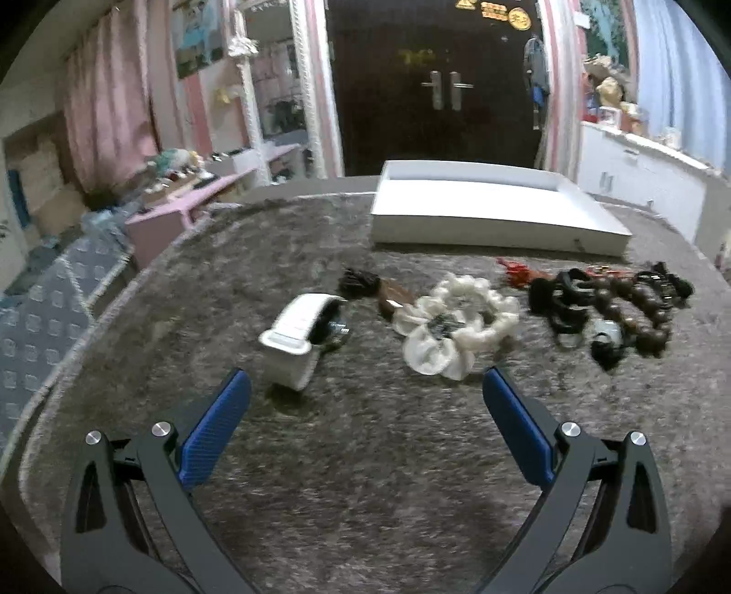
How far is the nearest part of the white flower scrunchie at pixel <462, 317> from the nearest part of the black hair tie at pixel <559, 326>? 4.5 centimetres
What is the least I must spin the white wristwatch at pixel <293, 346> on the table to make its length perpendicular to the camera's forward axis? 65 deg
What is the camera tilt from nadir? 50 deg
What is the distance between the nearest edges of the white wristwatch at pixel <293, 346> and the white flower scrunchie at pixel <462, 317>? 3.9 centimetres
